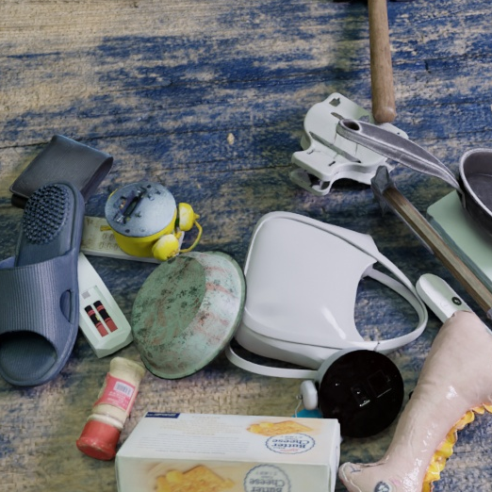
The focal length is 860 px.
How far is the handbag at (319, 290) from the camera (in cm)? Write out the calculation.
Opposite edges: (241, 316), (429, 316)
True size ≈ 21.5 cm
Size in the image = 429 - 241 = 188 px
Depth = focal length · true size / size in the image = 860 · 21.5 / 188 = 98.4 cm
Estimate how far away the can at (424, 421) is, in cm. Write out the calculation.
Opposite edges: (454, 391), (409, 459)
True size ≈ 8.7 cm
Size in the image = √((454 - 409)² + (459 - 391)²) = 82 px
Depth = focal length · true size / size in the image = 860 · 8.7 / 82 = 91.2 cm
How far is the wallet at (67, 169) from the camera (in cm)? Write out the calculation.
Opposite edges: (20, 174), (107, 173)
True size ≈ 11.1 cm
Size in the image = √((107 - 20)² + (174 - 173)²) = 87 px
Depth = focal length · true size / size in the image = 860 · 11.1 / 87 = 109.7 cm
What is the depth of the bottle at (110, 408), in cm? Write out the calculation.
Opposite edges: (127, 358), (92, 457)
True size ≈ 11.3 cm
Size in the image = √((127 - 92)² + (457 - 358)²) = 105 px
Depth = focal length · true size / size in the image = 860 · 11.3 / 105 = 92.6 cm
